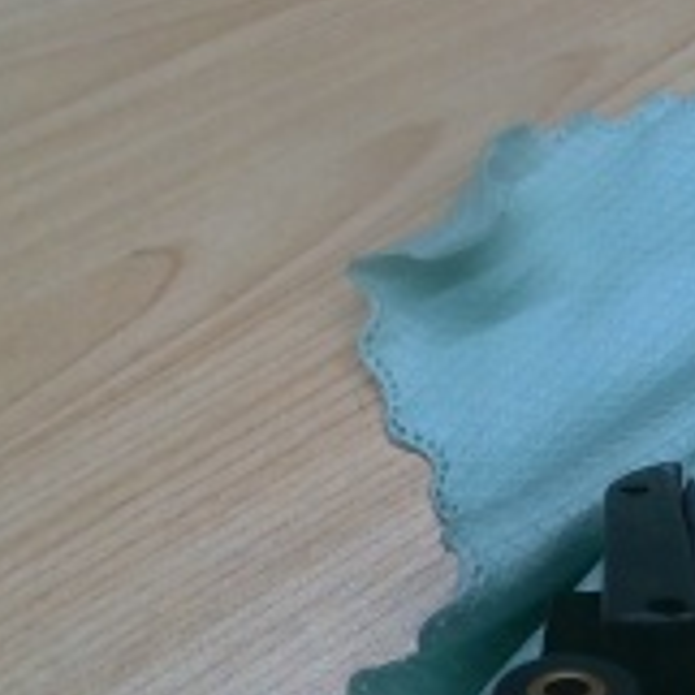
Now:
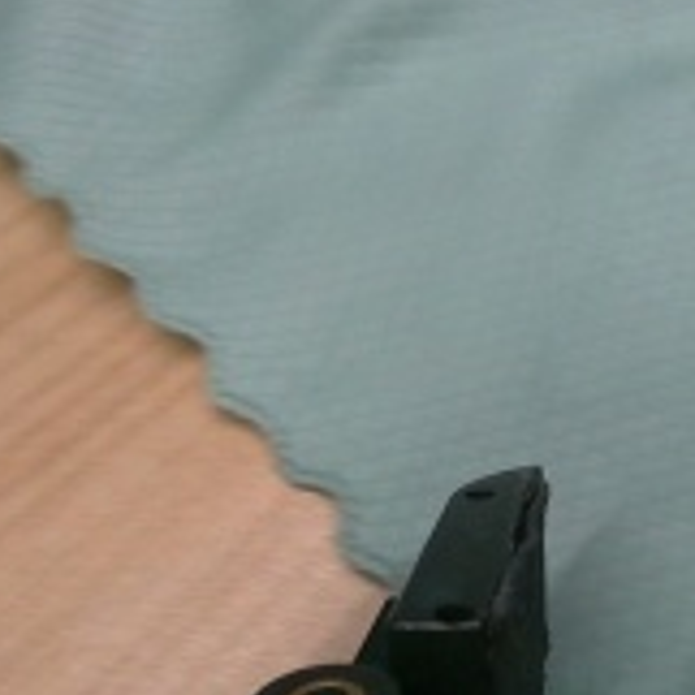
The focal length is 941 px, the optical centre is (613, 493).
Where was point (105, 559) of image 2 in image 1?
out of view
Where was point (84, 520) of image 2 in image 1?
out of view
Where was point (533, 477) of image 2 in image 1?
on the gripper
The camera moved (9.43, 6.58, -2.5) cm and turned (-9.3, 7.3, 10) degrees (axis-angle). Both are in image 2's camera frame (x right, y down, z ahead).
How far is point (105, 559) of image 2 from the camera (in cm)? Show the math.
Match in image 1: out of view, so can't triangulate
Depth by eye ≈ 11.5 cm
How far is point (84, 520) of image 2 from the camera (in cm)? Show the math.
Match in image 1: out of view, so can't triangulate
Depth by eye ≈ 11.7 cm
